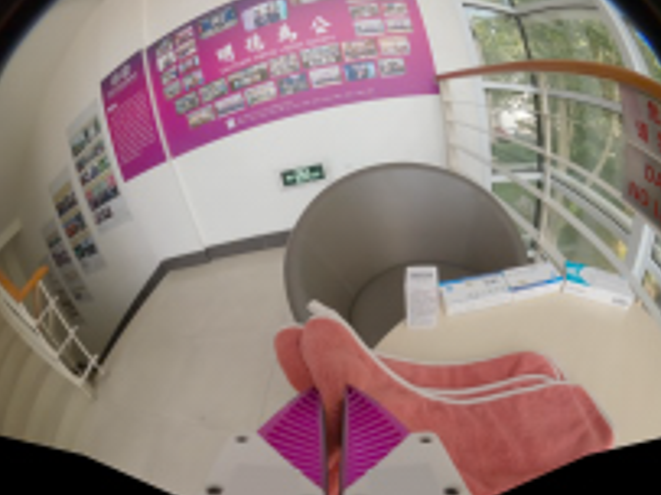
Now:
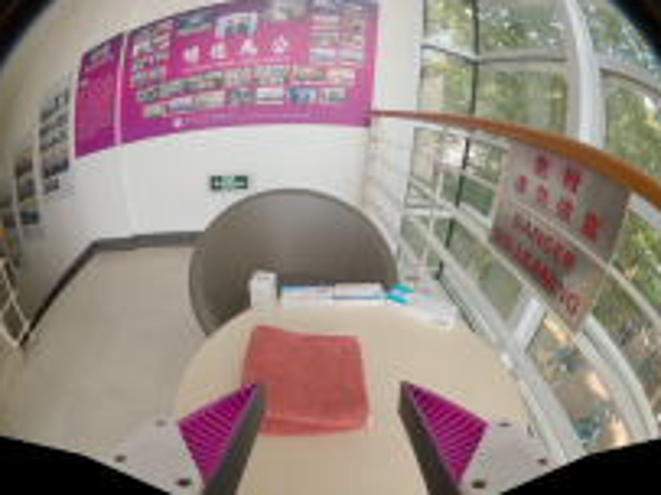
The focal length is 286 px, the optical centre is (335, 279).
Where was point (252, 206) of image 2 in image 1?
[346, 189]
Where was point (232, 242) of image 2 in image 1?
[331, 234]
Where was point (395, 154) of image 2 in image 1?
[474, 116]
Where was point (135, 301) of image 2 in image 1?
[219, 315]
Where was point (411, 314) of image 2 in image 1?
[592, 296]
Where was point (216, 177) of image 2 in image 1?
[287, 172]
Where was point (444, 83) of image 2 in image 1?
[496, 39]
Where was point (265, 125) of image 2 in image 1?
[328, 108]
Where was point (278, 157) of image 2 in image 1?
[351, 140]
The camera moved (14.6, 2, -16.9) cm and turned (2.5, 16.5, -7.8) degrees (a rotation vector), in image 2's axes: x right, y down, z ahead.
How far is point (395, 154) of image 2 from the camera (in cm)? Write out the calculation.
Match in image 1: (474, 116)
Lens distortion: too large to triangulate
Depth by eye ~ 218.3 cm
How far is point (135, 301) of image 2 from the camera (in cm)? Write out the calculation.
Match in image 1: (219, 315)
Lens distortion: too large to triangulate
Depth by eye ~ 167.8 cm
